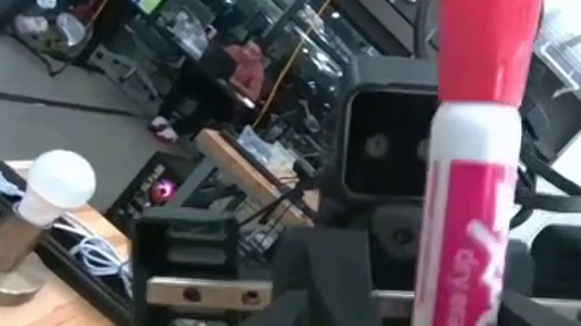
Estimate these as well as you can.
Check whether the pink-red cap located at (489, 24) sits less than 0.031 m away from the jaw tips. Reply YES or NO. NO
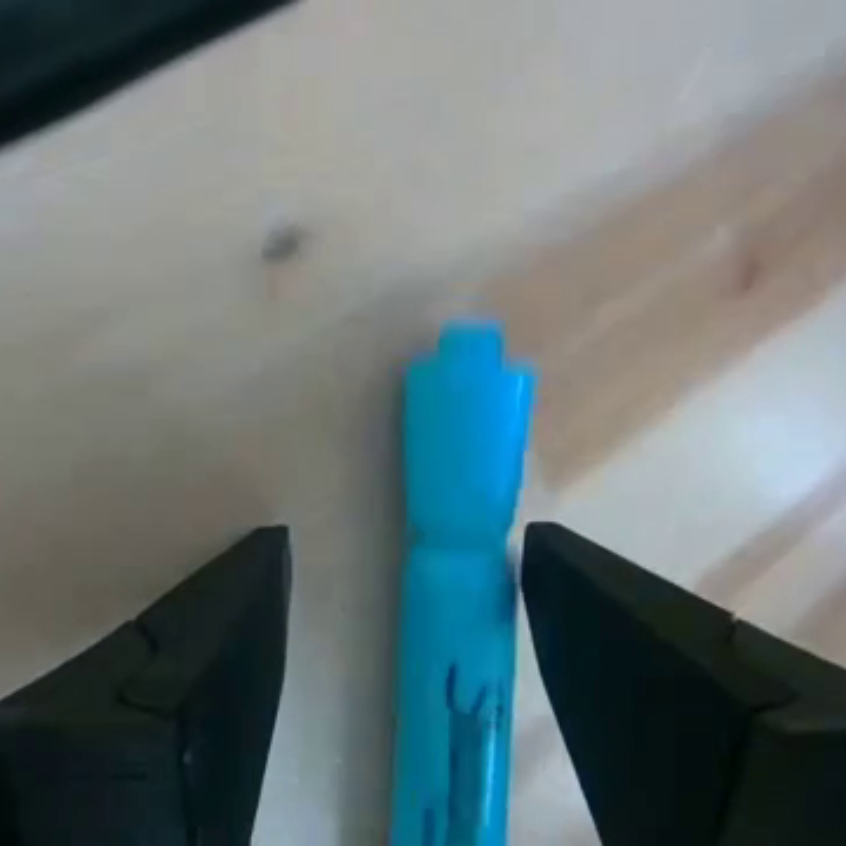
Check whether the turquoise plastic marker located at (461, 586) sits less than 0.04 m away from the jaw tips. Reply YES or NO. YES
